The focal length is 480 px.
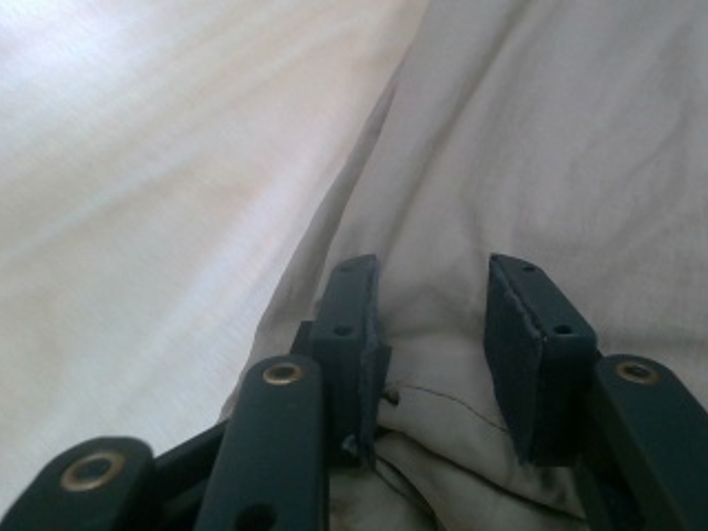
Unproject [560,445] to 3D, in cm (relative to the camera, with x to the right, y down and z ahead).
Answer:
(3.3, 2.9, 7.4)

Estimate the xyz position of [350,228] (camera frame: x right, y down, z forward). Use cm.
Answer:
(-0.1, -0.9, 11.5)

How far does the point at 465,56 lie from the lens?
149 mm

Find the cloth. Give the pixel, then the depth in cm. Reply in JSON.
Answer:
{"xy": [627, 175], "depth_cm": 14.1}

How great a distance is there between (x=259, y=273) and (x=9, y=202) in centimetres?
6.6

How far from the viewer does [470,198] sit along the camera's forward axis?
12.8 cm

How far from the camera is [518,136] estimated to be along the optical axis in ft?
0.464

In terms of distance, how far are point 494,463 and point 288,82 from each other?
0.417 ft

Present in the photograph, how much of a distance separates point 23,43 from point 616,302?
7.33 inches

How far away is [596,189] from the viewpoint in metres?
0.137

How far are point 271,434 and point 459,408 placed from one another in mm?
48

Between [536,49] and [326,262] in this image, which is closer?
[326,262]

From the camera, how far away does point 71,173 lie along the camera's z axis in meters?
0.133

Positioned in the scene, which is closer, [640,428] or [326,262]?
[640,428]

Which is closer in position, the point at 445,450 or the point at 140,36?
the point at 445,450

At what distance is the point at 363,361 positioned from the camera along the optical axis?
0.251ft

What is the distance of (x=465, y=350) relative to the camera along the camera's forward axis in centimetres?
10.5

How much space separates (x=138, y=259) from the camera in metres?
0.125
